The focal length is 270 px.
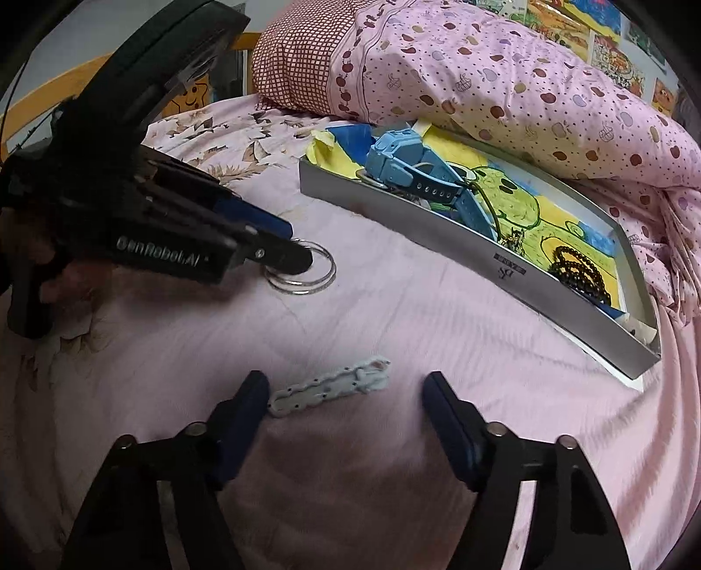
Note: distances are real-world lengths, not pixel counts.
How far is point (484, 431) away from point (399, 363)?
0.189ft

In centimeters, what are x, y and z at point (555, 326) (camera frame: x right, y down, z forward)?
(14.5, 1.5, 14.4)

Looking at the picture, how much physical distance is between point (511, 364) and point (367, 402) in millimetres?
83

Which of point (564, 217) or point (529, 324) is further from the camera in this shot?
point (564, 217)

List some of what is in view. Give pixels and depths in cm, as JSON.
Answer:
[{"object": "pale clip", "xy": [329, 386], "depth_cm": 11.4}]

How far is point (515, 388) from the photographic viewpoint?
0.116 m

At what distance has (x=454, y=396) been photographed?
93mm

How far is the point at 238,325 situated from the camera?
12.9 cm

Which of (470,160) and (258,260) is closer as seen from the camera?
(258,260)

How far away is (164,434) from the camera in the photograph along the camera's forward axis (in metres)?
0.088

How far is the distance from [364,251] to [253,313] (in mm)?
81

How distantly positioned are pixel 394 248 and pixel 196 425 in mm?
155

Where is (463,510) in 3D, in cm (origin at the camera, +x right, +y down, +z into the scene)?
(4.9, 8.4, 7.9)

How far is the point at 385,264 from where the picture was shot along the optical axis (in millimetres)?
167

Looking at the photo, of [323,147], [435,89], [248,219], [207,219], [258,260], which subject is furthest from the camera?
[435,89]

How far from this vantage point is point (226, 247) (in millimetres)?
93

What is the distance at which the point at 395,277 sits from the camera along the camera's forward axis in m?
0.161

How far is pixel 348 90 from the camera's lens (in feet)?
0.994
